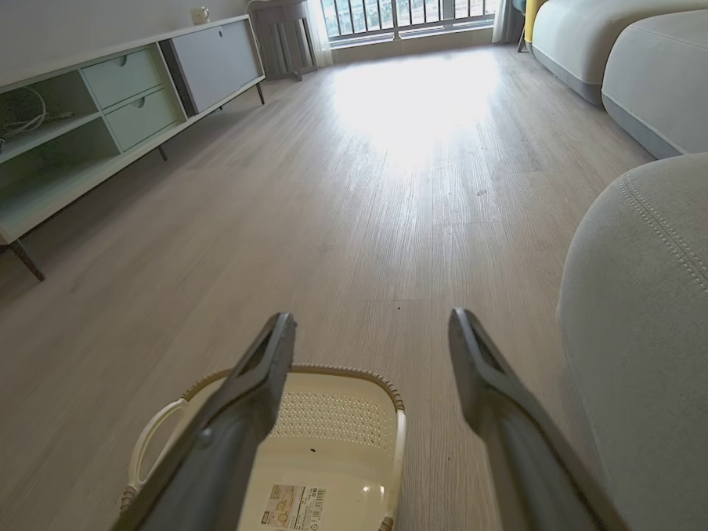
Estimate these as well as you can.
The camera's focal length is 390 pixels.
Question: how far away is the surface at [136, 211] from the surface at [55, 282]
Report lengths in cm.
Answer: Around 39.2 cm

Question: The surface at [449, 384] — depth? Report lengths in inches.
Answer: Around 24.6 in

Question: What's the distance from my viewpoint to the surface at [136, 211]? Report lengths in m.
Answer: Around 1.409 m

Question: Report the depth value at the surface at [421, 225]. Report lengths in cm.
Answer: Around 101.0 cm

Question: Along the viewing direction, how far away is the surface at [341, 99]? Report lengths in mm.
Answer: Around 2188 mm

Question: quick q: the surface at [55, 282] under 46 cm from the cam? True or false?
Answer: False

